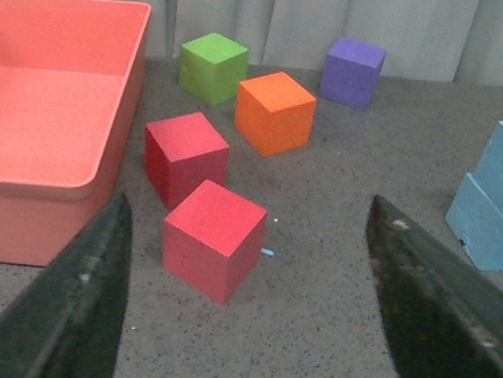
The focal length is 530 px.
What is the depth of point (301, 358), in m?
0.38
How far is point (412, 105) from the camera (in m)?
0.67
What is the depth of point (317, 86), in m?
0.70
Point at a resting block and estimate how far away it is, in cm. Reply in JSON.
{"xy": [213, 61], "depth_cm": 61.8}
